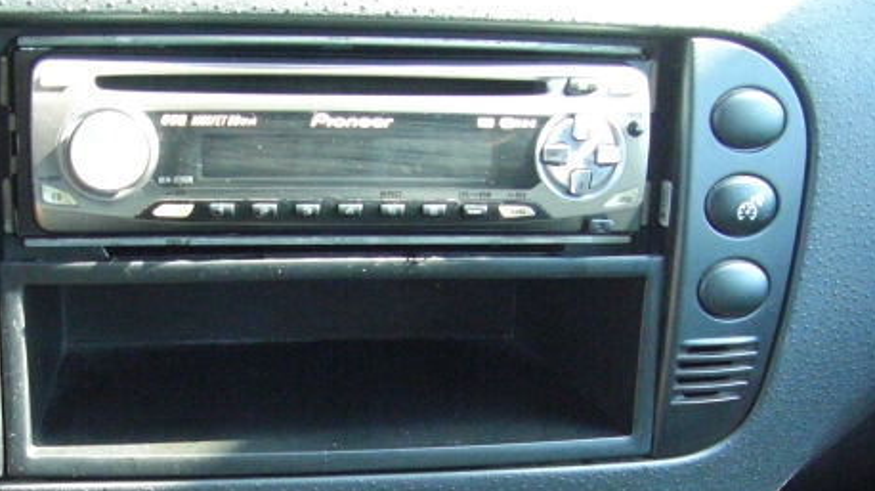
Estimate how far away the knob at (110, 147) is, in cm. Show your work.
Edge pixels: (64, 153), (157, 153)
True size ≈ 2.4 cm
Apparent size = 157 - 64 = 93 px
Focal length ≈ 1340 px
Distance from the camera = focal length * true size / apparent size = 1340 * 2.4 / 93 = 34.6 cm
